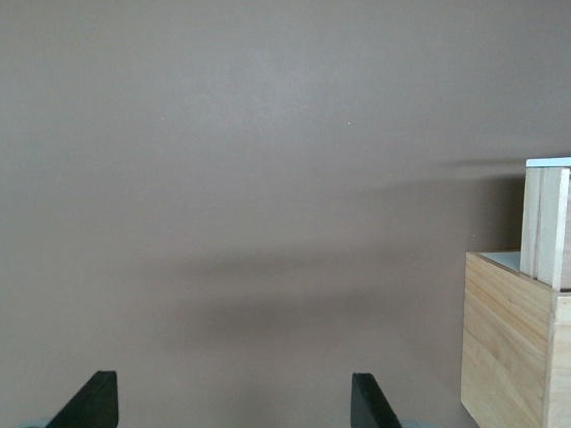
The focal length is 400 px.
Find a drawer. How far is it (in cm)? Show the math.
Position in the image: (549, 227)
Edge pixels: (552, 158), (552, 287)
Size in pixels = 287 - 158 = 129 px
Physical size ≈ 14.1 cm
Distance = focal length * physical size / size in pixels = 400 * 14.1 / 129 = 43.7 cm
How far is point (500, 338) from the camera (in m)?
0.51
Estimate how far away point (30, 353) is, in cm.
63.2
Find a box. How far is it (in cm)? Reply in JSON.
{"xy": [515, 371], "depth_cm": 47.9}
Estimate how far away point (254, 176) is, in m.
0.58
